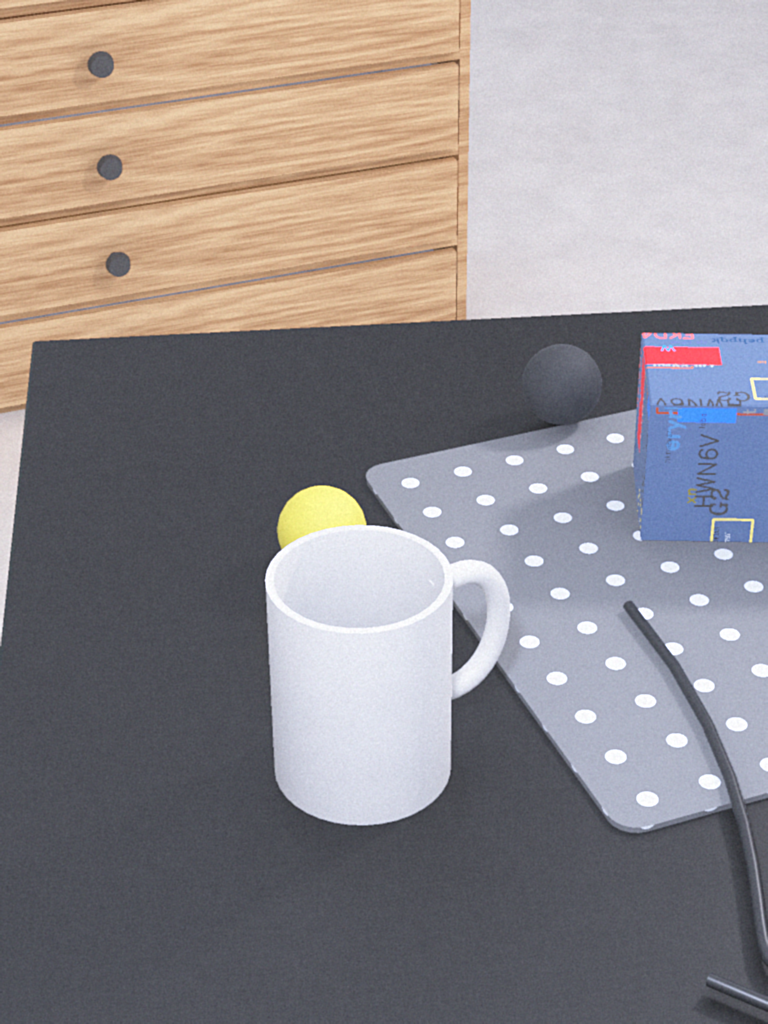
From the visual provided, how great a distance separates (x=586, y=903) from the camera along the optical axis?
0.83 metres

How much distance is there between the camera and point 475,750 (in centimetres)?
90.6

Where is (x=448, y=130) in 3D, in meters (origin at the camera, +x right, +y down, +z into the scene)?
(0.072, -0.428, 2.353)

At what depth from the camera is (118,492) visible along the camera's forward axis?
1081 mm

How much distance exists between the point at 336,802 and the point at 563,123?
90.25 inches

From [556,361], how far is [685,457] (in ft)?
0.40

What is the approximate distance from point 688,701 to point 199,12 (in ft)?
4.69

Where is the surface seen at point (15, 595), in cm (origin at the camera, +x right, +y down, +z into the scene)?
(-17.7, 4.0, 100.5)

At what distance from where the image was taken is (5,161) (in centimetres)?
219.1

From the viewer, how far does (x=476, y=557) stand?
3.359 ft

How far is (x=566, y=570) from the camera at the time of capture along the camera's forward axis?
1.01 meters

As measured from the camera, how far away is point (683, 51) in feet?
10.71

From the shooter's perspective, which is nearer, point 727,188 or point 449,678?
point 449,678

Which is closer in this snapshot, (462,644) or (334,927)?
(334,927)

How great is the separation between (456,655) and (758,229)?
1.88 m

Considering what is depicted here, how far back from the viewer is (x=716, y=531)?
1029 mm

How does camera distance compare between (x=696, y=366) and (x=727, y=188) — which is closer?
(x=696, y=366)
